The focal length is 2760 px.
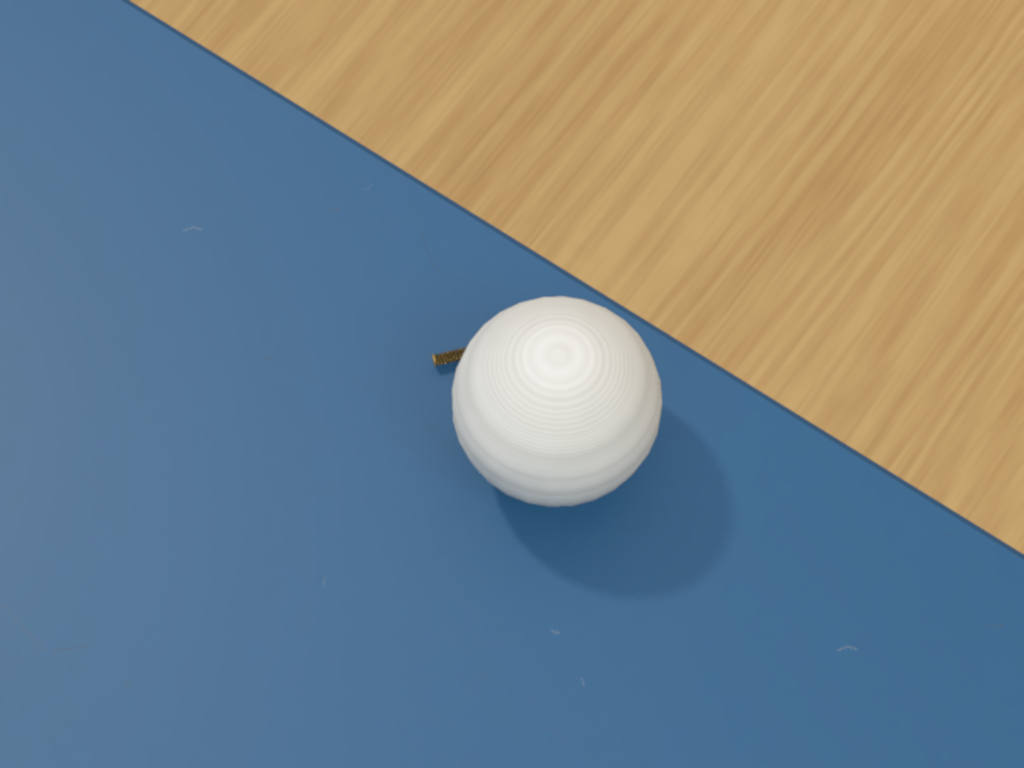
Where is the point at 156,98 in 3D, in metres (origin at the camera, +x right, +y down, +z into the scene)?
(-0.081, -0.065, 0.629)

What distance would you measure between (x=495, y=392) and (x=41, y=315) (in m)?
0.113

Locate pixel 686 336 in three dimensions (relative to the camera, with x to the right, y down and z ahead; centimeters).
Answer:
(9.7, -2.6, 153.7)

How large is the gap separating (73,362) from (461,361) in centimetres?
9.1

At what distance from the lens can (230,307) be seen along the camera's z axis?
0.606 meters

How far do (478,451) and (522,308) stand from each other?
3.1cm

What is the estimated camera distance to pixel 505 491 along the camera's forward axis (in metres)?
0.568

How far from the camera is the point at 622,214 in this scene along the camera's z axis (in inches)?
61.83

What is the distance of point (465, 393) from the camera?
56.1cm

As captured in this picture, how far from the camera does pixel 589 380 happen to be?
552 millimetres

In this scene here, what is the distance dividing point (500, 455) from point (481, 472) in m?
0.012

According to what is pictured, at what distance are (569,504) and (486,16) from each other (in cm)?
108.8

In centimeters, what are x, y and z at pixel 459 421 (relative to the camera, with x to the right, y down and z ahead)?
(-1.1, 0.8, 56.5)

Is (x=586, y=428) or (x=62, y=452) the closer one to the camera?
(x=586, y=428)

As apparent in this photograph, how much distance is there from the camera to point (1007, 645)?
572 mm

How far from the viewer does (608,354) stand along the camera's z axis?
0.555 metres

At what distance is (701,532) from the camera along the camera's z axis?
1.913 feet

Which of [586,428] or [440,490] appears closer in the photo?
[586,428]

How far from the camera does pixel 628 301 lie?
1546mm
